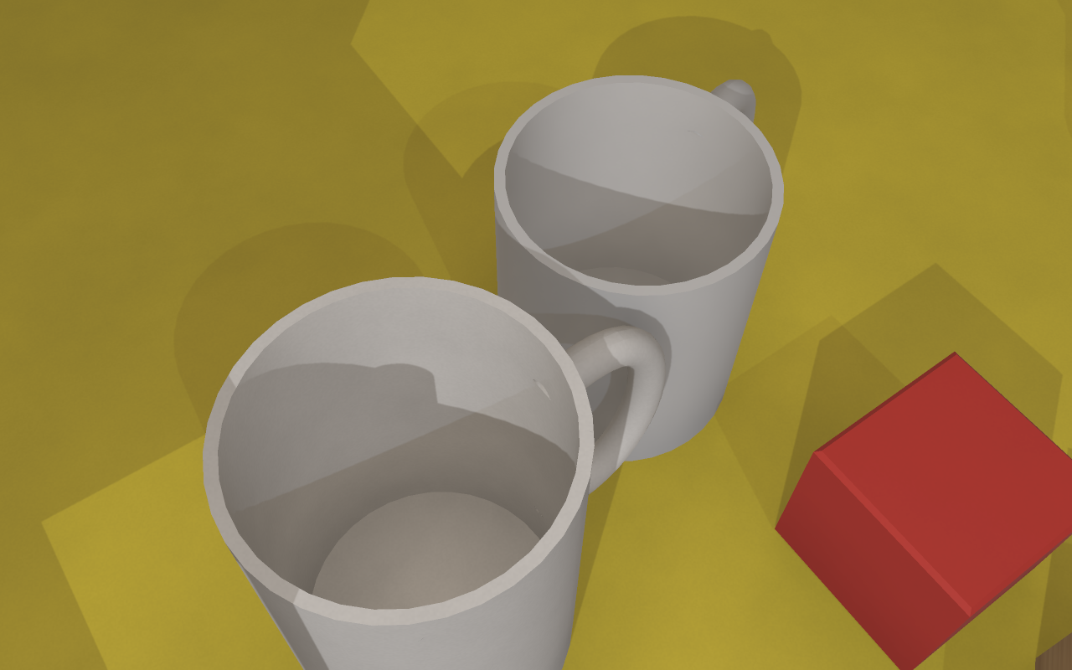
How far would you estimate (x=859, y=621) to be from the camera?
1.010ft

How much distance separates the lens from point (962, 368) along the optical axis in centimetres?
29.4

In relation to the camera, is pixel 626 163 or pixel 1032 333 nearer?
pixel 626 163

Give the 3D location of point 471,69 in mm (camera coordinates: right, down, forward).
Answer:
(-26, -108, 434)

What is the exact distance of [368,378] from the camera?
0.868 ft

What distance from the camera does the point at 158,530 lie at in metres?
0.32

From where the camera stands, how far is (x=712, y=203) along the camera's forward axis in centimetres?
32.6

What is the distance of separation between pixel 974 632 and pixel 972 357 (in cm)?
9.7

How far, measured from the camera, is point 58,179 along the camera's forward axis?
0.40 m

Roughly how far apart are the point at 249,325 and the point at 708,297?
17.2cm

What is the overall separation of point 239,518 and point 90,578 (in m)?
0.12

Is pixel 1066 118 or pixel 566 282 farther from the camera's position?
pixel 1066 118

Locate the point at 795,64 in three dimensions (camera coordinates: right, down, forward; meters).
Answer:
(0.106, -0.111, 0.437)

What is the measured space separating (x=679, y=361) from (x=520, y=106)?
0.17 meters

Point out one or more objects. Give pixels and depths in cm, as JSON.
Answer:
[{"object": "mug", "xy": [419, 474], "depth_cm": 31.6}]

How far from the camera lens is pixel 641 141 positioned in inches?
12.63

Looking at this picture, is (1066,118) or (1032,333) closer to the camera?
(1032,333)

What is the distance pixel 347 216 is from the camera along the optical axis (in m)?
0.39
